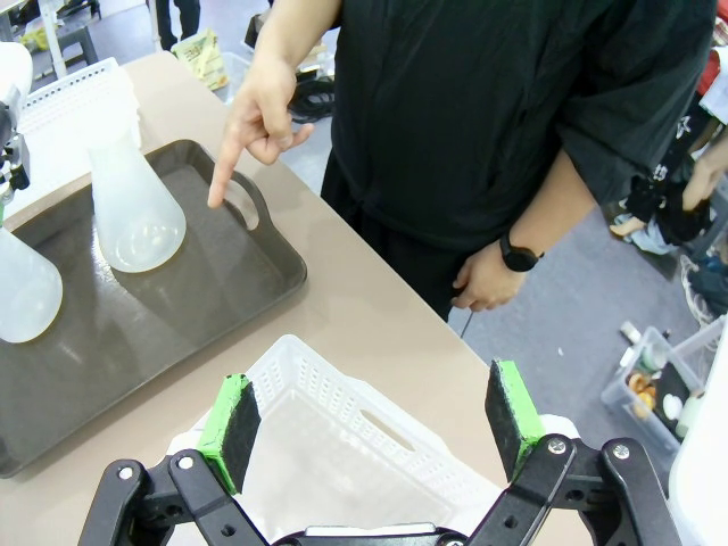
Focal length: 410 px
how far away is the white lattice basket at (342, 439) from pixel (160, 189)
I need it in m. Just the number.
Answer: 0.298
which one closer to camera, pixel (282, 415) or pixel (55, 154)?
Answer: pixel (282, 415)
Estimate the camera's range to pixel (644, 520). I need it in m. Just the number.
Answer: 0.062
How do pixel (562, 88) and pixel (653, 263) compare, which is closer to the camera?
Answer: pixel (562, 88)
